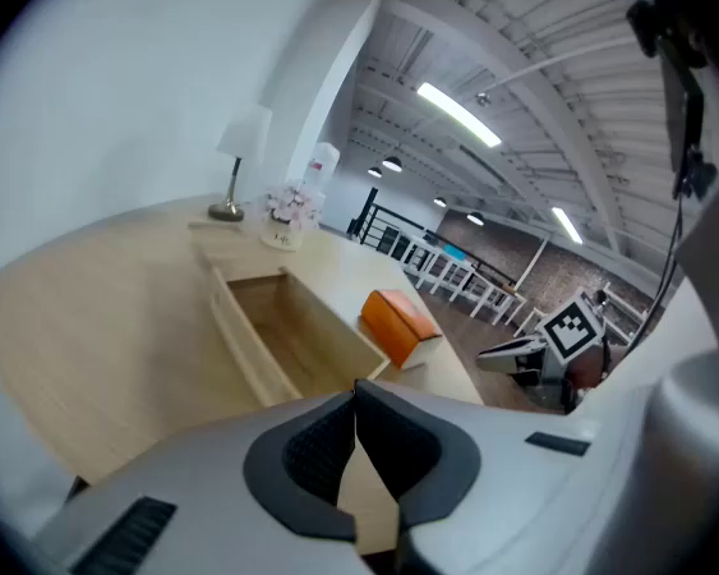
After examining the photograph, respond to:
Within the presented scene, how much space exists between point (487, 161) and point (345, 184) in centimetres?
330.5

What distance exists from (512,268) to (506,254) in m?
0.413

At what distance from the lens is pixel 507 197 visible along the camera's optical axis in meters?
3.506

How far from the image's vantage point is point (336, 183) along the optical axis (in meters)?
4.637

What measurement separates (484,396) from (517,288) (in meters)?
3.524

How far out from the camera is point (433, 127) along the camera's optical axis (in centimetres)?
289.2

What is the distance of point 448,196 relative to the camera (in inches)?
197.13

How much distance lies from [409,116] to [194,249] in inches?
171.89

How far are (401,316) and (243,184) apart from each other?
1240 millimetres

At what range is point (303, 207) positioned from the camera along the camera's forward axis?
47.2 cm

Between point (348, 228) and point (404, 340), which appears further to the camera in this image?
point (348, 228)

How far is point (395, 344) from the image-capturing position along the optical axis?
35.4 centimetres

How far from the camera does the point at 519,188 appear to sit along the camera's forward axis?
290.5cm

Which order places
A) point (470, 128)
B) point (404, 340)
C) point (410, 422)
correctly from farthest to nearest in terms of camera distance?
point (470, 128), point (404, 340), point (410, 422)

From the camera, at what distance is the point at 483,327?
3.119 meters

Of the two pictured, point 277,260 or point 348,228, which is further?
point 348,228

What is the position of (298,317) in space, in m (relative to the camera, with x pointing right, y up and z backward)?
(-0.096, -0.047, -0.293)

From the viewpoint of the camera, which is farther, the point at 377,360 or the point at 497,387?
the point at 497,387

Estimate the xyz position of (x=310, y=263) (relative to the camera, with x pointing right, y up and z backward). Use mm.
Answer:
(-143, 70, -556)

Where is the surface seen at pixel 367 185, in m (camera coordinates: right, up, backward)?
(0.210, 2.677, -4.746)

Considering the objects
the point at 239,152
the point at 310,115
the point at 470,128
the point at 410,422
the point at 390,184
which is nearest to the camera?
the point at 410,422

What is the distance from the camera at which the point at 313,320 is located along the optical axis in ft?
0.904

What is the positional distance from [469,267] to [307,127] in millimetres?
3337
